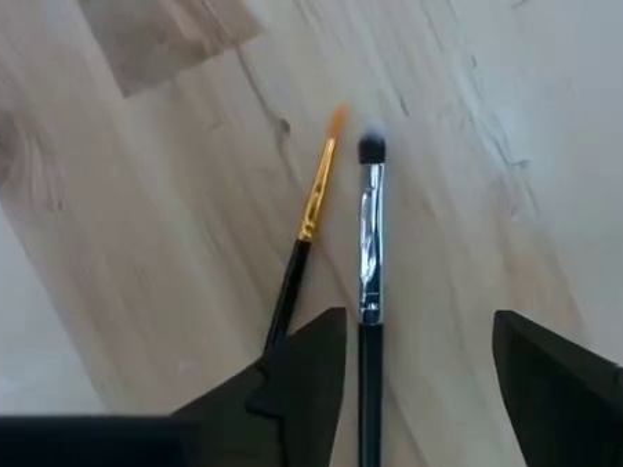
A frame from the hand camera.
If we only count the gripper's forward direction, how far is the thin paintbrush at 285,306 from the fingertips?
Close to 0.4 inches.

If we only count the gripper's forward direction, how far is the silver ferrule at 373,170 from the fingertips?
Close to 0.8 inches.

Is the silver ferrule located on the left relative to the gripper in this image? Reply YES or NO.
YES

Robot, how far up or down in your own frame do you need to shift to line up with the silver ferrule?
Should be 1.3 inches up.

